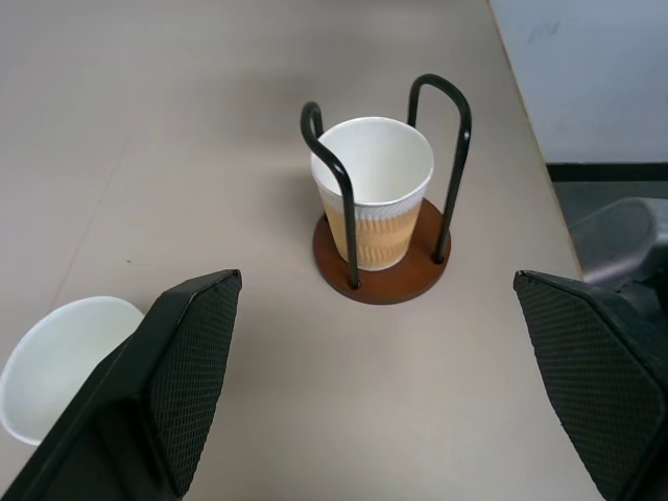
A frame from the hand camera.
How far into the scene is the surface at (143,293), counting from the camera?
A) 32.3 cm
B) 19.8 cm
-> A
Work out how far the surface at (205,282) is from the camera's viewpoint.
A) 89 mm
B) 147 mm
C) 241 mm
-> A
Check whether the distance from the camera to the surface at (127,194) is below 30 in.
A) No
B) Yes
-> B
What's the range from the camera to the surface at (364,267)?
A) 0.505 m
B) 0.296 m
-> B
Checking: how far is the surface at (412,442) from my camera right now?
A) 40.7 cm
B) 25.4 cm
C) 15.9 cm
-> B
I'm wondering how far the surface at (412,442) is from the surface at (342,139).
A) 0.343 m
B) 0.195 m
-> B
